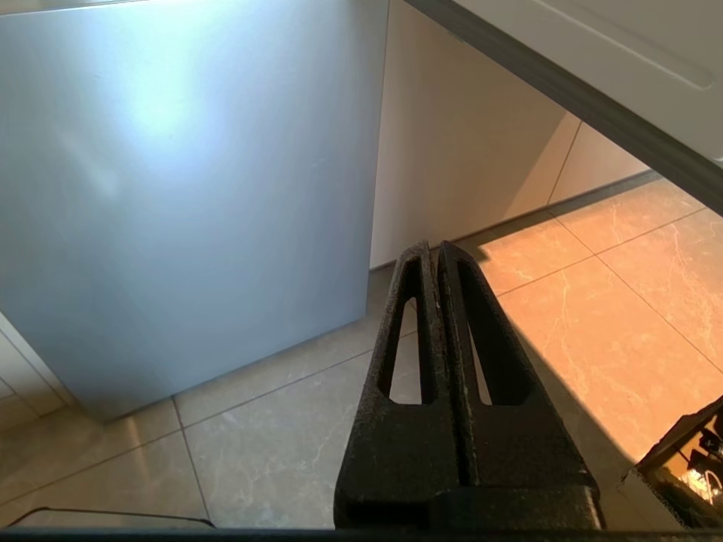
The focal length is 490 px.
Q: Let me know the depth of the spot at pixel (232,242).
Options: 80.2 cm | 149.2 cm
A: 80.2 cm
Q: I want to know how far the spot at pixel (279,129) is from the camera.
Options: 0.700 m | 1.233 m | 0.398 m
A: 0.700 m
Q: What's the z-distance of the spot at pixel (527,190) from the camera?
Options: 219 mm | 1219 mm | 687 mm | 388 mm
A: 1219 mm
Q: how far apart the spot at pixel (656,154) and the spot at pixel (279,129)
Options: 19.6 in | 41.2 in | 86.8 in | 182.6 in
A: 19.6 in
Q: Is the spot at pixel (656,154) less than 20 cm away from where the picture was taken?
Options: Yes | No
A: No
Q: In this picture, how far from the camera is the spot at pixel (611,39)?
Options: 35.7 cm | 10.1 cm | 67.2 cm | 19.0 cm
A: 35.7 cm
